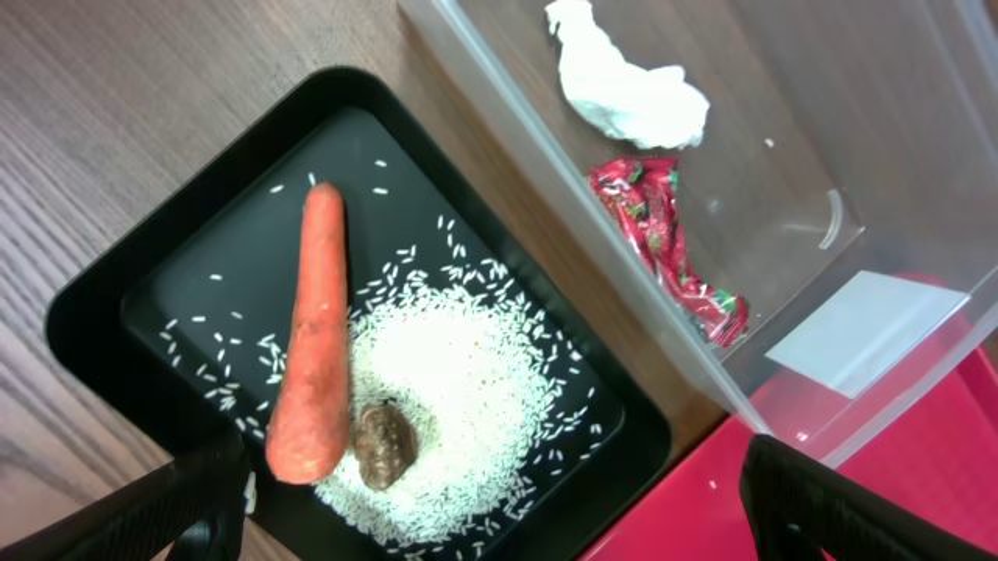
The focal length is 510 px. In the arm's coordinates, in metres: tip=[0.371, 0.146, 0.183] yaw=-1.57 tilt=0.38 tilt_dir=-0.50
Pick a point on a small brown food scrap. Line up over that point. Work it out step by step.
Small brown food scrap: pixel (379, 444)
Where the gripper would land: (431, 300)
Offset right in the image ≈ -0.028 m
Offset up in the image ≈ -0.071 m
Image right, in the arm's axes = (cos(yaw), sin(yaw)) = (cos(-1.57), sin(-1.57)) = (0.001, -1.000)
Image up, in the arm's axes = (-sin(yaw), cos(yaw)) = (1.000, 0.001)
Move = offset right × image right + offset up × image up = -0.028 × (0.001, -1.000) + (-0.071) × (1.000, 0.001) = (-0.071, 0.028) m
New position = tip + move = (0.371, 0.146) + (-0.071, 0.028) = (0.300, 0.174) m
Distance to move = √((-0.071)² + 0.028²) = 0.076 m
Lined up before moving (within 0.02 m)? 0.076 ≥ 0.02, so no
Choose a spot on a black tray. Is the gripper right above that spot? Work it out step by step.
Black tray: pixel (94, 312)
Where the gripper would land: (431, 300)
Offset right in the image ≈ -0.162 m
Offset up in the image ≈ -0.002 m
Image right, in the arm's axes = (cos(yaw), sin(yaw)) = (cos(-1.57), sin(-1.57)) = (0.001, -1.000)
Image up, in the arm's axes = (-sin(yaw), cos(yaw)) = (1.000, 0.001)
Move = offset right × image right + offset up × image up = -0.162 × (0.001, -1.000) + (-0.002) × (1.000, 0.001) = (-0.002, 0.162) m
New position = tip + move = (0.371, 0.146) + (-0.002, 0.162) = (0.369, 0.308) m
Distance to move = √((-0.002)² + 0.162²) = 0.162 m
Lined up (within 0.02 m)? 0.162 ≥ 0.02, so no
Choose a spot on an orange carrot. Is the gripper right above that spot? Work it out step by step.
Orange carrot: pixel (312, 359)
Where the gripper would land: (431, 300)
Offset right in the image ≈ -0.059 m
Offset up in the image ≈ -0.023 m
Image right, in the arm's axes = (cos(yaw), sin(yaw)) = (cos(-1.57), sin(-1.57)) = (0.001, -1.000)
Image up, in the arm's axes = (-sin(yaw), cos(yaw)) = (1.000, 0.001)
Move = offset right × image right + offset up × image up = -0.059 × (0.001, -1.000) + (-0.023) × (1.000, 0.001) = (-0.023, 0.059) m
New position = tip + move = (0.371, 0.146) + (-0.023, 0.059) = (0.348, 0.205) m
Distance to move = √((-0.023)² + 0.059²) = 0.063 m
Lined up (within 0.02 m)? 0.063 ≥ 0.02, so no
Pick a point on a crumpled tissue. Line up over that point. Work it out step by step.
Crumpled tissue: pixel (624, 86)
Where the gripper would land: (431, 300)
Offset right in the image ≈ 0.096 m
Offset up in the image ≈ 0.113 m
Image right, in the arm's axes = (cos(yaw), sin(yaw)) = (cos(-1.57), sin(-1.57)) = (0.001, -1.000)
Image up, in the arm's axes = (-sin(yaw), cos(yaw)) = (1.000, 0.001)
Move = offset right × image right + offset up × image up = 0.096 × (0.001, -1.000) + 0.113 × (1.000, 0.001) = (0.113, -0.096) m
New position = tip + move = (0.371, 0.146) + (0.113, -0.096) = (0.484, 0.050) m
Distance to move = √(0.113² + (-0.096)²) = 0.148 m
Lined up before moving (within 0.02 m)? 0.148 ≥ 0.02, so no
